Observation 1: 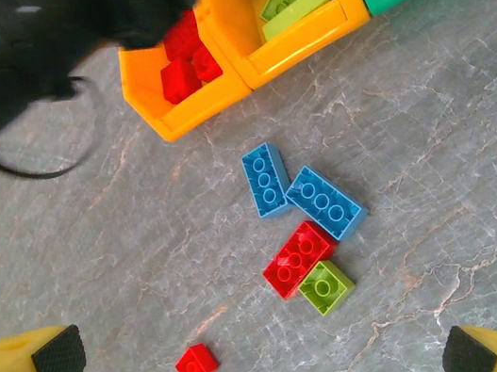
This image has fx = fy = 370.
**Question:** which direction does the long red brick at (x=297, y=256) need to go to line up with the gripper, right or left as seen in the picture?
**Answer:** left

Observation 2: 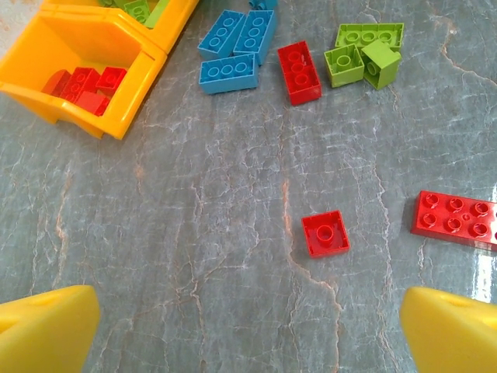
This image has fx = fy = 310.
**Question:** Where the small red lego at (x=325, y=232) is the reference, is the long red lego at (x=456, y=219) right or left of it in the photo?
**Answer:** right

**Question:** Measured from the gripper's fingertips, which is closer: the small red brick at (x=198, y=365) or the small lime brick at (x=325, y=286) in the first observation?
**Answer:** the small lime brick

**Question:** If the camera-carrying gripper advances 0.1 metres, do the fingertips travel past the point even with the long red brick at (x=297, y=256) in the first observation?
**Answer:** no

